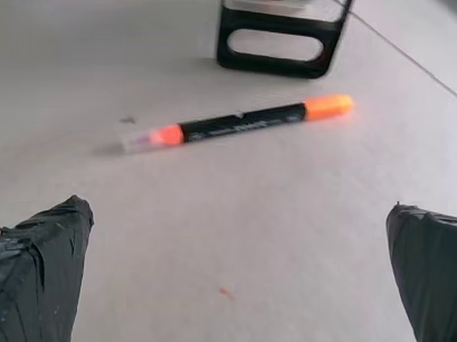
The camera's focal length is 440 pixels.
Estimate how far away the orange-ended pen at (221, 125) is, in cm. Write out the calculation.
Actual span ≈ 14.9 cm
Endpoints: (124, 144), (352, 102)
Apparent span = √((352 − 124)² + (144 − 102)²) = 232 px
Distance = focal length × actual span ÷ apparent span = 440 × 14.9 ÷ 232 = 28.3 cm
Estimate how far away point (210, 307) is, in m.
0.207
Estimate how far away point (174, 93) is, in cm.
28.7
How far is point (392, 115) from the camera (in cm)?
29.2
